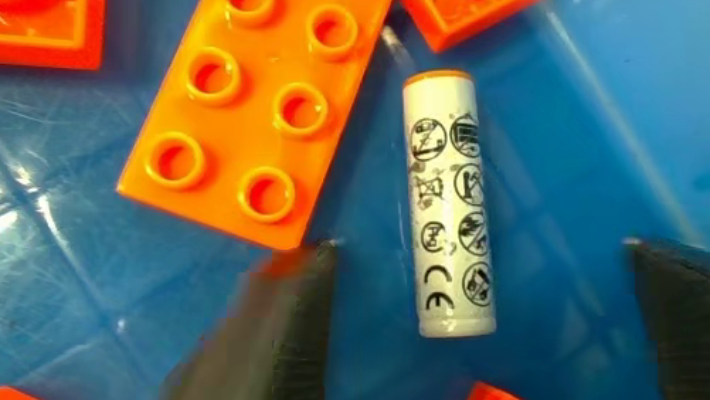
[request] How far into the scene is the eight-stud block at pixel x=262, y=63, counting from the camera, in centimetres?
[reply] 9.3 cm
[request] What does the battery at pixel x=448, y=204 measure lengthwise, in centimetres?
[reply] 4.9 cm
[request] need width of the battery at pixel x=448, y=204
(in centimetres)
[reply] 1.3 cm
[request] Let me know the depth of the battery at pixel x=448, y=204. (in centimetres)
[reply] 10.3 cm
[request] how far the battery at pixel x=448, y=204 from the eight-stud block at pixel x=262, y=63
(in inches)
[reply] 1.6 in
